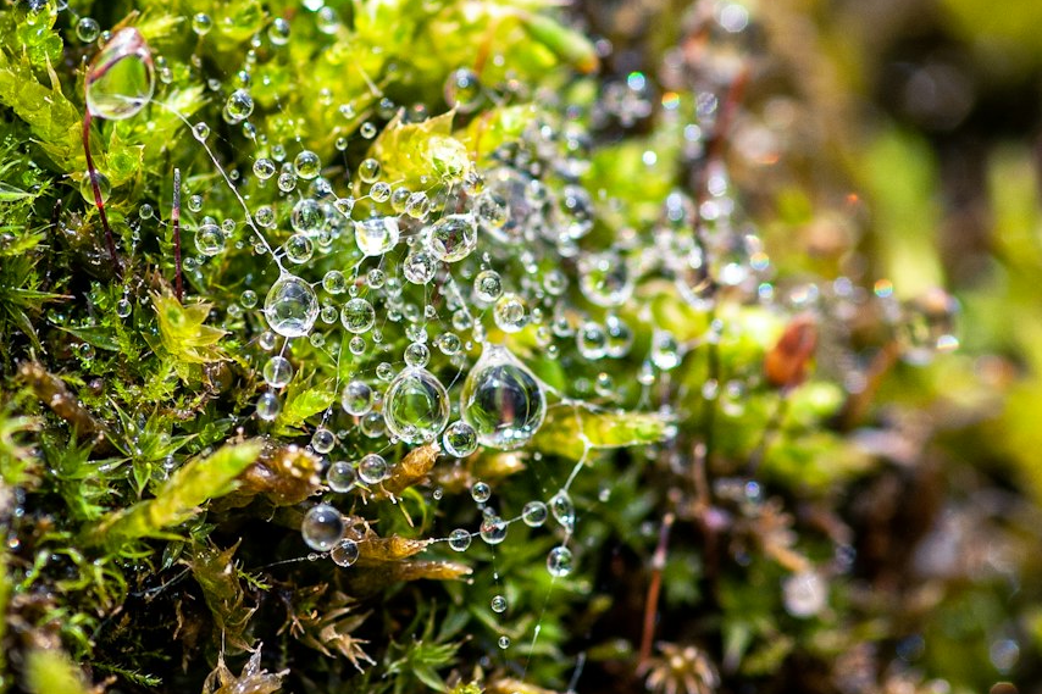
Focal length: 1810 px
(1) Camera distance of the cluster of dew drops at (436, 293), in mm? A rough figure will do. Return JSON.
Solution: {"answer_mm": 43}
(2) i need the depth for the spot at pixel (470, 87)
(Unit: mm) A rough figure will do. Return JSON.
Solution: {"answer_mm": 46}
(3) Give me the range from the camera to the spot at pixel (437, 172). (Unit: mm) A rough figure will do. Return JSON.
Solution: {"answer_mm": 42}
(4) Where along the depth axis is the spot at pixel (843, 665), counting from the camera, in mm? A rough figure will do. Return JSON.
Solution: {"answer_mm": 47}
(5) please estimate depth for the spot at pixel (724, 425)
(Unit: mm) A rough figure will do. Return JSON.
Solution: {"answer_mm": 46}
